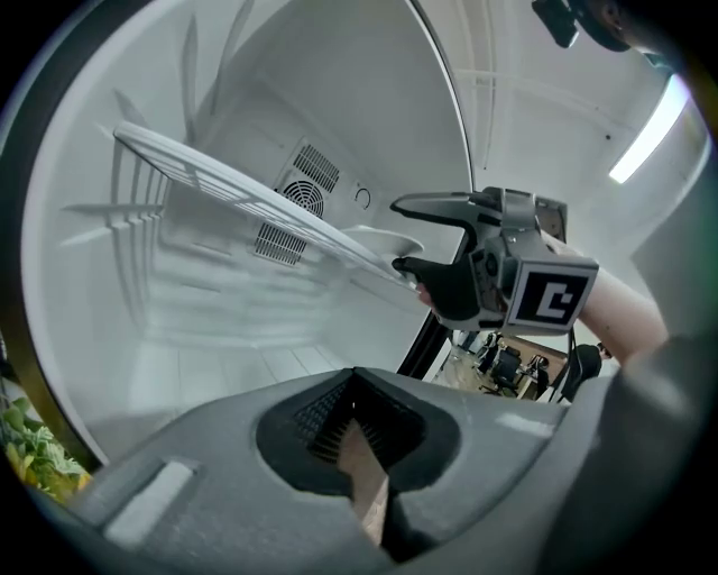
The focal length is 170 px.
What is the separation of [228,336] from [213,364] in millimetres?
71

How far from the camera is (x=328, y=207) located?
11.66 inches

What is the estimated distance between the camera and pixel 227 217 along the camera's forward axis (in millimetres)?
193

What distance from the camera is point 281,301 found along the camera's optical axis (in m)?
0.303

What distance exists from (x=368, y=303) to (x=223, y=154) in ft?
1.143

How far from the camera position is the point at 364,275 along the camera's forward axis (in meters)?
0.373

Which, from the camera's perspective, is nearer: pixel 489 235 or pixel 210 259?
pixel 489 235

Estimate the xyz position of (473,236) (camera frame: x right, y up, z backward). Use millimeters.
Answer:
(112, 47, -140)

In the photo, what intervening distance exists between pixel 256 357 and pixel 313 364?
10.3cm

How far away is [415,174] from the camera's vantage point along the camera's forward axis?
0.259 metres

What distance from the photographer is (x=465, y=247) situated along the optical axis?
28.0 cm

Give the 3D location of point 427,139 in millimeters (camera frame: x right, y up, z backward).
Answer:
(96, 197, -177)

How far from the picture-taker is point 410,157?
0.225 m

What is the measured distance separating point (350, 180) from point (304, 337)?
350 millimetres

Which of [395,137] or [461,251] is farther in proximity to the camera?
[461,251]

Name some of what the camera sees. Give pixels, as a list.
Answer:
- plate [370,238]

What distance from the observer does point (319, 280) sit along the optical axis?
0.354 m
